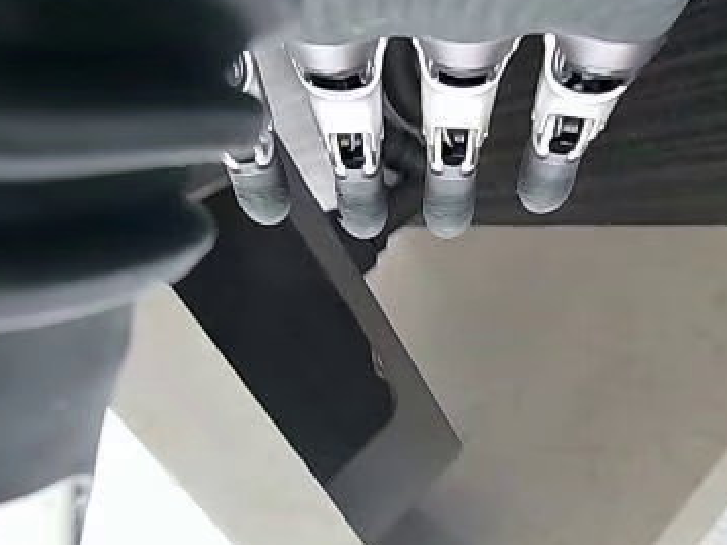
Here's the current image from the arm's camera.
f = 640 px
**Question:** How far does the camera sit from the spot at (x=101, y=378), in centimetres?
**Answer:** 7.7

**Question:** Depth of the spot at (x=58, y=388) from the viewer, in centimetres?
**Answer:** 7.0

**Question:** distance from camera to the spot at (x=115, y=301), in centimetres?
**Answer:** 7.1

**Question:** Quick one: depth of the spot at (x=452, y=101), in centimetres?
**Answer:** 15.1

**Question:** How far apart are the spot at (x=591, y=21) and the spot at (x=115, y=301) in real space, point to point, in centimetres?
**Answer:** 8.5

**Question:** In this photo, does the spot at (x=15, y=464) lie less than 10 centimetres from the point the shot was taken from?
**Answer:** Yes

